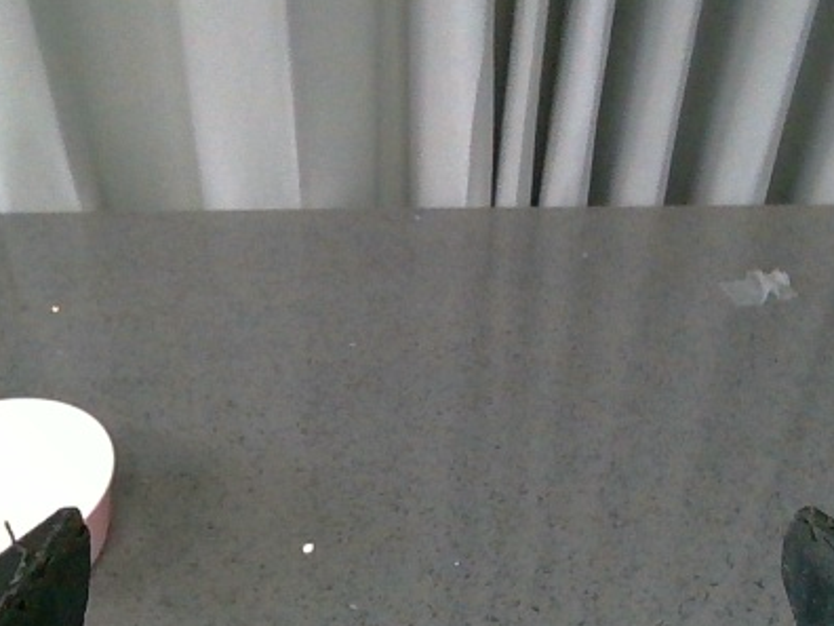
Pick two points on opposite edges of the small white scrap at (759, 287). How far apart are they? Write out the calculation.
Real span ≈ 5.3 cm
Edge pixels: (721, 287), (790, 287)
Span in pixels = 790 − 721 = 69 px
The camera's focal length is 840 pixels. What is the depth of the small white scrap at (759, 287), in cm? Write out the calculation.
Distance = focal length × real span ÷ span in pixels = 840 × 5.3 ÷ 69 = 64.5 cm
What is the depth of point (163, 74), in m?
0.699
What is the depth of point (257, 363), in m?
0.545
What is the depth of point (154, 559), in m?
0.402
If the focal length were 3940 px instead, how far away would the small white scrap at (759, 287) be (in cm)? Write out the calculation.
Distance = focal length × real span ÷ span in pixels = 3940 × 5.3 ÷ 69 = 302.6 cm
